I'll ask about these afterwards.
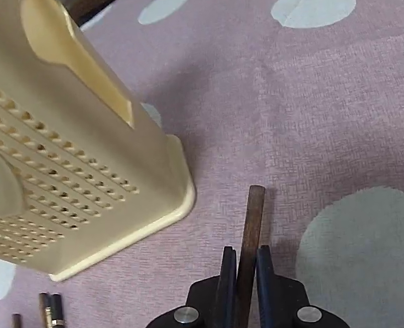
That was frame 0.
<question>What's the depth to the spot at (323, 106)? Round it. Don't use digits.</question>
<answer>sixteen centimetres</answer>
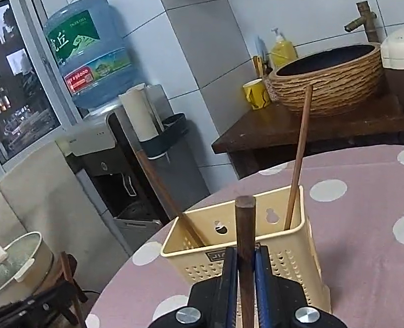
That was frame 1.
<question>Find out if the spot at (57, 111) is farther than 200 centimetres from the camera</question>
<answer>no</answer>
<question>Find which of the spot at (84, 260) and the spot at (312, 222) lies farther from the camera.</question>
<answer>the spot at (84, 260)</answer>
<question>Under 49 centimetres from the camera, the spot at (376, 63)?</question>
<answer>no</answer>
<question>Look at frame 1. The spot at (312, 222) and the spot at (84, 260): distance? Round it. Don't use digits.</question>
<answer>one hundred centimetres</answer>
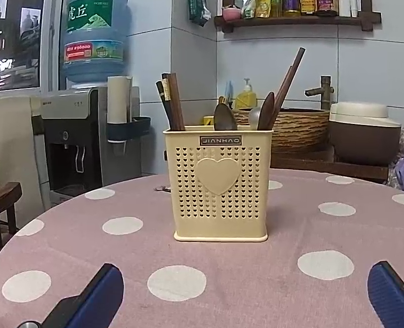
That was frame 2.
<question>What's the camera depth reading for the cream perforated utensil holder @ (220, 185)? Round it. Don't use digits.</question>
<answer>forty centimetres</answer>
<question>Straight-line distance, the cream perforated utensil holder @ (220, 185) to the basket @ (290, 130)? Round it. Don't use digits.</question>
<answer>sixty-five centimetres</answer>
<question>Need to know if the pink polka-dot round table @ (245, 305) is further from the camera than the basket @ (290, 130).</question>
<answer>no</answer>
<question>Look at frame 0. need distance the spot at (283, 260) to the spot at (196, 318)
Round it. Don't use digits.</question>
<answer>seven centimetres</answer>
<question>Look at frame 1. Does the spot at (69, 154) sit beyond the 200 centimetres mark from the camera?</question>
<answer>no</answer>
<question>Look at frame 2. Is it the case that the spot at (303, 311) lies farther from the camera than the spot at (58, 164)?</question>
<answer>no</answer>
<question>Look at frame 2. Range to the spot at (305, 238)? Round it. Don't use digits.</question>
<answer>forty-one centimetres</answer>
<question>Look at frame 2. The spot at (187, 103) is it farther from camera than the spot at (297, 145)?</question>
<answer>yes</answer>
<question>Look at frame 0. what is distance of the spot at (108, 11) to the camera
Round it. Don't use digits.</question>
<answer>forty-four centimetres</answer>
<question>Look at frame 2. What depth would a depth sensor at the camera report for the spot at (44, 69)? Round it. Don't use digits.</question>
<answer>one hundred eighteen centimetres</answer>
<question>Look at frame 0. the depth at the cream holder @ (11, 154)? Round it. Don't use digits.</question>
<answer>ten centimetres</answer>
